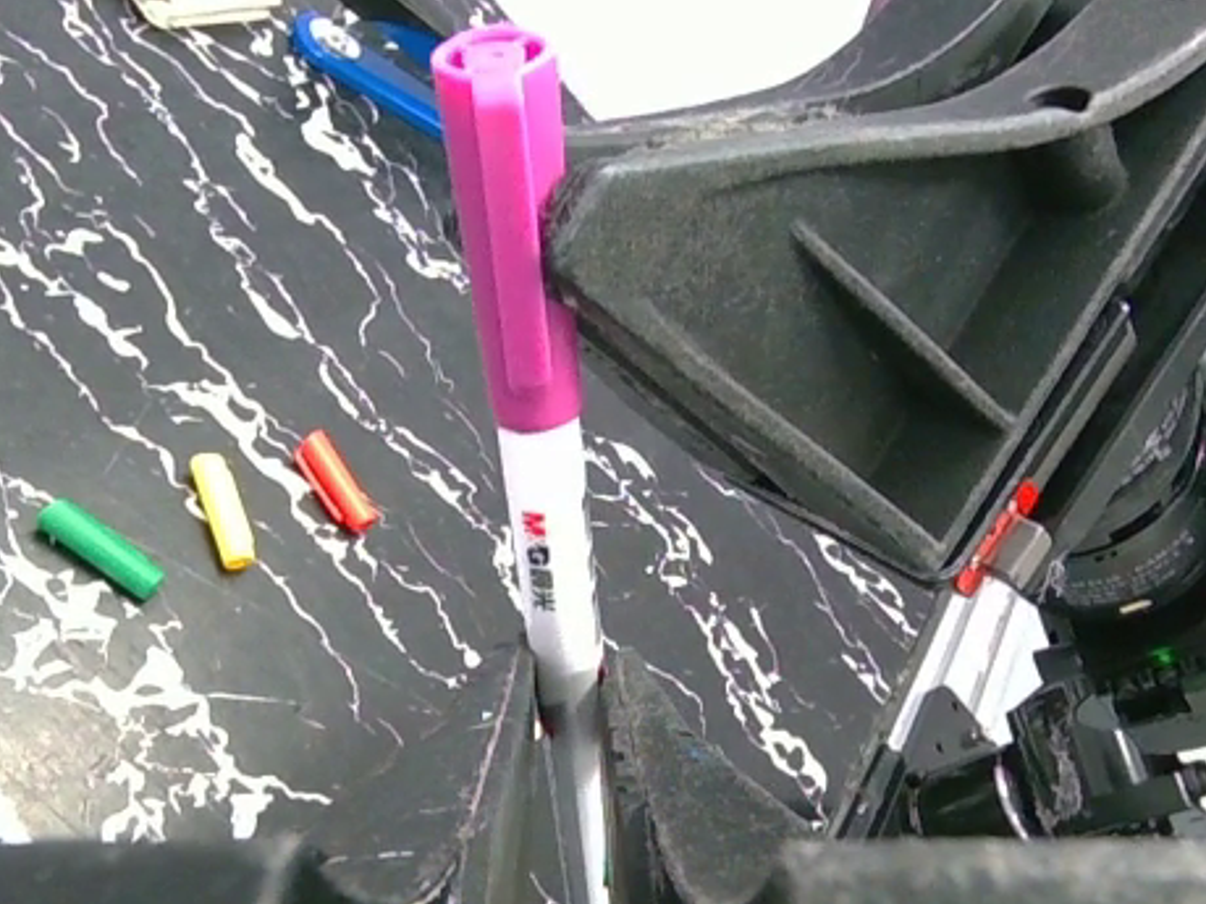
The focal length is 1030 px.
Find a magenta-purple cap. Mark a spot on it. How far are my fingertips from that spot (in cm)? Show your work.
Where the fingertips would meet: pixel (566, 672), depth ≈ 14.9 cm
Magenta-purple cap: pixel (496, 74), depth ≈ 9.7 cm
Ahead = object depth - fingertip depth = 9.7 - 14.9 = -5.2 cm
Right of the fingertips ≈ -0.6 cm
Down from the fingertips ≈ -6.3 cm
Distance = √(ahead² + right² + down²) = √((-5.2)² + (-0.6)² + (-6.3)²) = 8.2 cm
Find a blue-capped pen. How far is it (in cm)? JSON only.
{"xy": [321, 37], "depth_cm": 52.6}
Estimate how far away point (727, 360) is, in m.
0.125
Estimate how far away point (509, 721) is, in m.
0.113
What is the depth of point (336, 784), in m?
0.348
